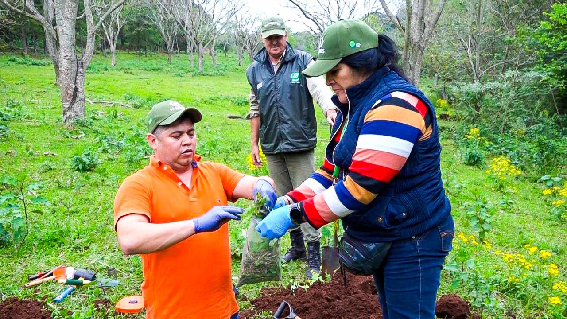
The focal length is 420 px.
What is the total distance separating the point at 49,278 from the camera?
12.7ft

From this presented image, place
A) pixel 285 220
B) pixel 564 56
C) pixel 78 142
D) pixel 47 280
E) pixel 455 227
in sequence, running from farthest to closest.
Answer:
pixel 564 56, pixel 78 142, pixel 455 227, pixel 47 280, pixel 285 220

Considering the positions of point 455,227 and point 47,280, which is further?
point 455,227

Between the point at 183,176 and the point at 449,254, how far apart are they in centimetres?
358

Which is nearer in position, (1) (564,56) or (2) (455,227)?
(2) (455,227)

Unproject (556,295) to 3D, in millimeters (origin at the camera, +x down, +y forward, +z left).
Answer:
(1159, 3604, -2323)

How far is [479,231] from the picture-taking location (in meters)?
5.35

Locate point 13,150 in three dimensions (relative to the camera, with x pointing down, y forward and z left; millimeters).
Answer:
(-165, 7699, 4914)

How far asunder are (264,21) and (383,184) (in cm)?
250

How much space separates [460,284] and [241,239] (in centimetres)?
215

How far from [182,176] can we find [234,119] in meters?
12.0

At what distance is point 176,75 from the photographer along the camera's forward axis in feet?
99.8

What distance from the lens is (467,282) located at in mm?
3639

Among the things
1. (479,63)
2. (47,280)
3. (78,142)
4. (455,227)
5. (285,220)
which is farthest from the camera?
(479,63)

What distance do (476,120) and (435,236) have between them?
1313 cm

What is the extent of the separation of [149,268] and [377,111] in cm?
129

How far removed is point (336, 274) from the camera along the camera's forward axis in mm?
3926

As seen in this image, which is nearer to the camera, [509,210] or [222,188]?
[222,188]

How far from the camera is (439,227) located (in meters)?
1.99

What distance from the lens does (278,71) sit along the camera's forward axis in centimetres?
391

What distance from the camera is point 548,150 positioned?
985 cm

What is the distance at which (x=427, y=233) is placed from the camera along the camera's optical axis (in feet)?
6.41

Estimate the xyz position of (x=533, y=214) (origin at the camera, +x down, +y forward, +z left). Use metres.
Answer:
(0.85, 6.55, -3.87)
